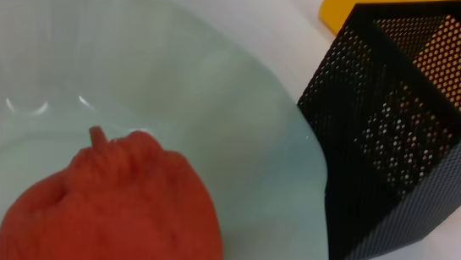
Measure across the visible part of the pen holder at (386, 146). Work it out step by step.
Real size ≈ 12.7 cm
Edge pixels: (379, 3), (379, 255)
Size in pixels = 255 − 3 = 252 px
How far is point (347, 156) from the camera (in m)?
0.237
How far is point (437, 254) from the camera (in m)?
0.293
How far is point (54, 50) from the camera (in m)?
0.277
